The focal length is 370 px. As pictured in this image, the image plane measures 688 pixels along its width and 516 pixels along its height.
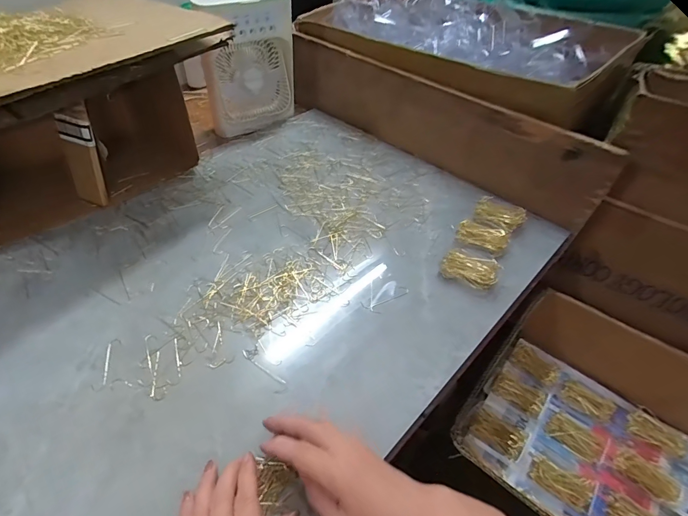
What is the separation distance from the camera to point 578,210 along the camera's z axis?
0.606 meters

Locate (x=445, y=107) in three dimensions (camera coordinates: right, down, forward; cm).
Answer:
(18.7, -28.3, 70.3)

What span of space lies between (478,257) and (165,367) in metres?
0.441

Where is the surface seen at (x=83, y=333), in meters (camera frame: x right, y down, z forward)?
(-0.316, 0.091, 0.430)

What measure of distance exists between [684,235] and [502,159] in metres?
0.280

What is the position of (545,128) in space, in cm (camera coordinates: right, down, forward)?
(30.8, -20.2, 59.2)

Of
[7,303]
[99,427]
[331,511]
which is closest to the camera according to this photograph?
[331,511]

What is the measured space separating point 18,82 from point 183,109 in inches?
10.11

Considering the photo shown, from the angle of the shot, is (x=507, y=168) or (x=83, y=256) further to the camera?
(x=507, y=168)

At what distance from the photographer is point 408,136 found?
0.825 meters

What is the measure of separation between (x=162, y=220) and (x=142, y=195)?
83mm

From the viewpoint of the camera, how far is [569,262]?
0.708 meters

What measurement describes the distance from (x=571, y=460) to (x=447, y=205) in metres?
0.427

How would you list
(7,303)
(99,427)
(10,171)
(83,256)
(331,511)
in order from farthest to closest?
(10,171), (83,256), (7,303), (99,427), (331,511)

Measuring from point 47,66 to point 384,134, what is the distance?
63.5 cm

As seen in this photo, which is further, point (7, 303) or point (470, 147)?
point (470, 147)

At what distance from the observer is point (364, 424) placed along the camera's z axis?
394mm

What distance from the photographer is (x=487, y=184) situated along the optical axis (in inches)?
29.55

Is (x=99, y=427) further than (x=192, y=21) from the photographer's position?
No

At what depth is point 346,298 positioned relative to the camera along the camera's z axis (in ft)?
1.641

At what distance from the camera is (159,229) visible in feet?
1.861

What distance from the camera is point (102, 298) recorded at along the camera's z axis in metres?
0.469

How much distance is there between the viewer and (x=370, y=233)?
59.9cm
